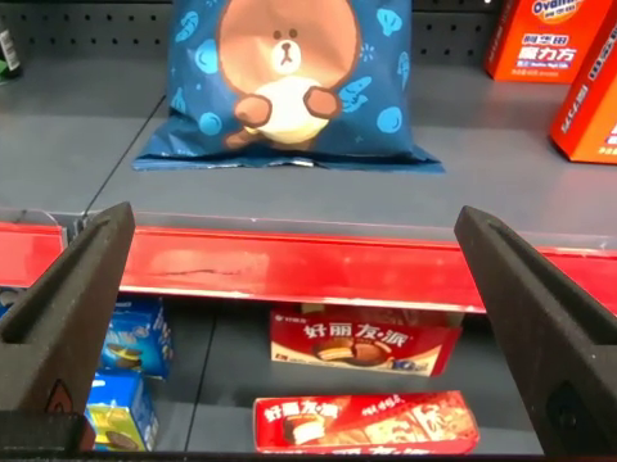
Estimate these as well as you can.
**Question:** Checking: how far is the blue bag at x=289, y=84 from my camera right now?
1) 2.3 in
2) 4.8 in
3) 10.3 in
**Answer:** 3) 10.3 in

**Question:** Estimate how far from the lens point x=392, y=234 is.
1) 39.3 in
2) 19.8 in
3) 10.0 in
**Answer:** 3) 10.0 in

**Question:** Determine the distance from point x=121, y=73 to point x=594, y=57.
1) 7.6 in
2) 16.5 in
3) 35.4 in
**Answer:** 2) 16.5 in

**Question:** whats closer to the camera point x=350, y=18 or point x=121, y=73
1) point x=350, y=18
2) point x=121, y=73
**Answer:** 1) point x=350, y=18

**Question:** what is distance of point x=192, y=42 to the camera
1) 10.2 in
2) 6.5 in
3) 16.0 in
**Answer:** 1) 10.2 in

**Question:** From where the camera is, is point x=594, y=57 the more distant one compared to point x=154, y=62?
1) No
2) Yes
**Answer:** 1) No

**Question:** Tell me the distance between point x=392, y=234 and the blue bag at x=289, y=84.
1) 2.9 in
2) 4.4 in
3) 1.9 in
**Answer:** 2) 4.4 in

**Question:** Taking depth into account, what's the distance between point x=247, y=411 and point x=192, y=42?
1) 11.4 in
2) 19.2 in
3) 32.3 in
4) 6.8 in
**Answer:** 2) 19.2 in

